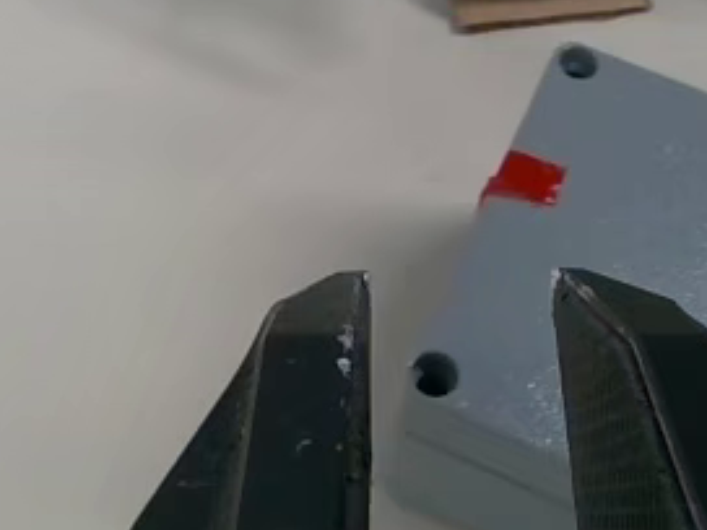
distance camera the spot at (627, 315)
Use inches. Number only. 3.3
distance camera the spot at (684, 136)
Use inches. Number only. 7.3
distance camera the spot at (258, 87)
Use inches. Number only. 10.2
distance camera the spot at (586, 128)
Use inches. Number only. 7.3
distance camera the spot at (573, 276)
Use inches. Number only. 3.8
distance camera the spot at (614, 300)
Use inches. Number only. 3.5
